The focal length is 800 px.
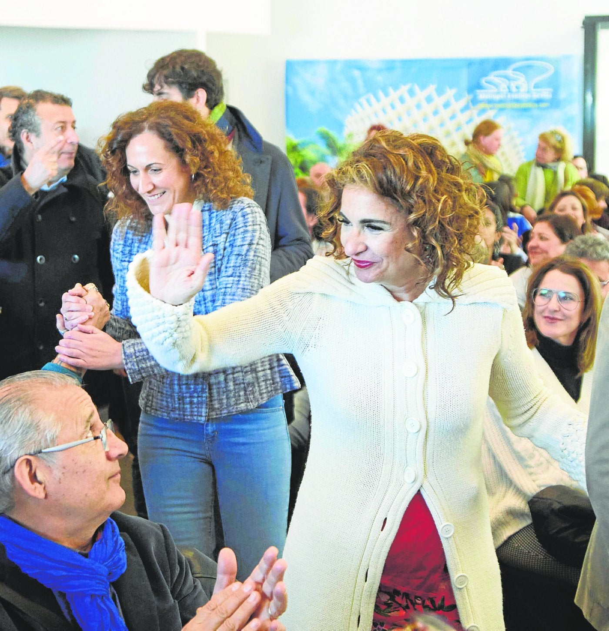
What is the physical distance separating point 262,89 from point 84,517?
4.89 meters

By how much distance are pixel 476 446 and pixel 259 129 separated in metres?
4.63

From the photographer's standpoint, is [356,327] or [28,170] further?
[28,170]

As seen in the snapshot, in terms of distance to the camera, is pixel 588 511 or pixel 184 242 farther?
pixel 588 511

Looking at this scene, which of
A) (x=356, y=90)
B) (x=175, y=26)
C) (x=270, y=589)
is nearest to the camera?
(x=270, y=589)

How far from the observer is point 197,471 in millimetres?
1995

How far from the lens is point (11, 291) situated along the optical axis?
256cm

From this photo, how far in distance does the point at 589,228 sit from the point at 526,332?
6.53 ft

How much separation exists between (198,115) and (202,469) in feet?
3.02

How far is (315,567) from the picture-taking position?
1.54 metres

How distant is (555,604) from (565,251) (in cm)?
188

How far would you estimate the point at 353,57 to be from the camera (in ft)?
19.4

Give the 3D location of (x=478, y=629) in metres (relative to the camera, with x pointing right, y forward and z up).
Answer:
(0.33, 1.51, -0.59)

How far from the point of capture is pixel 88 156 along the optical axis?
2.72 meters

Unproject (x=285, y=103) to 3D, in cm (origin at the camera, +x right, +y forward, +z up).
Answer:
(-14, 587, 155)

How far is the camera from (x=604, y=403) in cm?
113

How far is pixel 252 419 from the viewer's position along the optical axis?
1.98 metres

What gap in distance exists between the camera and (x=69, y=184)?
2607mm

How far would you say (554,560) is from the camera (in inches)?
89.7

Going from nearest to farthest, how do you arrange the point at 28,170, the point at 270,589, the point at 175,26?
the point at 270,589 → the point at 28,170 → the point at 175,26

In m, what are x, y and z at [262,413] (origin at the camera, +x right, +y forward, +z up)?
(-0.10, 2.00, -0.25)

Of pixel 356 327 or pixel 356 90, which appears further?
pixel 356 90

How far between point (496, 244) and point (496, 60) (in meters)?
2.25
